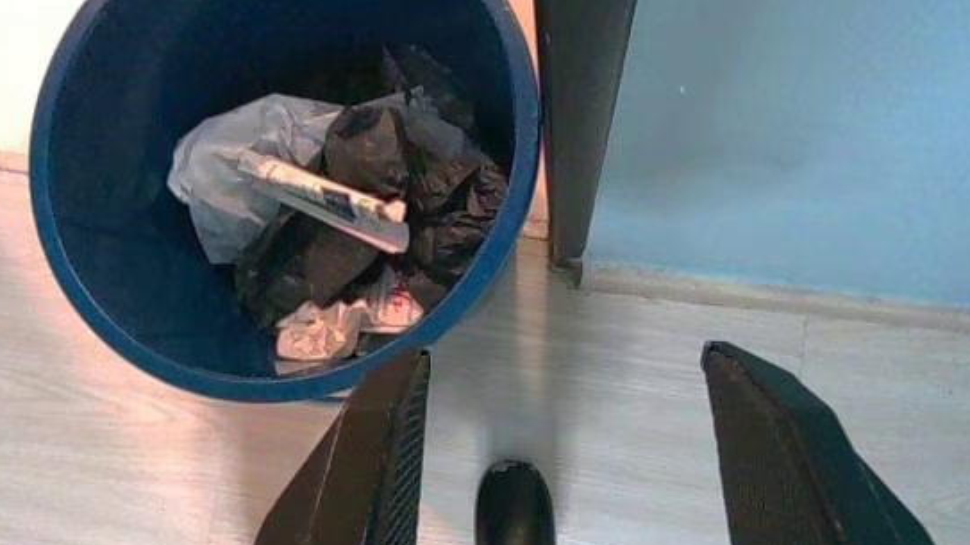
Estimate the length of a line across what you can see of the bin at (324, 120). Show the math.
Physical size ≈ 29.6 cm
Endpoints: (52, 270), (514, 17)
Size in pixels = √((514 − 52)² + (270 − 17)²) = 527 px
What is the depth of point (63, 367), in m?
0.690
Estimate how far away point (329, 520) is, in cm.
7.2
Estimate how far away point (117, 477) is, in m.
0.674
